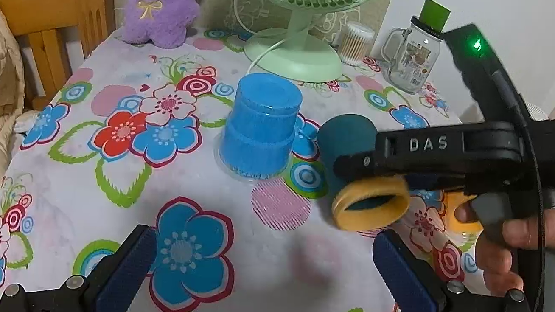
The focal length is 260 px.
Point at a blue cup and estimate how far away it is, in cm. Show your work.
Pixel: (256, 144)
Edge pixels: (248, 177), (273, 74)
Span in the image = sqrt((273 - 248)^2 + (177 - 74)^2) = 106 px
True span: about 9.2 cm
Depth = focal length * true span / span in the image = 260 * 9.2 / 106 = 22.6 cm
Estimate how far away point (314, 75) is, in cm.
38.5
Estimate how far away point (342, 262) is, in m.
0.198
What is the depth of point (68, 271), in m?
0.145
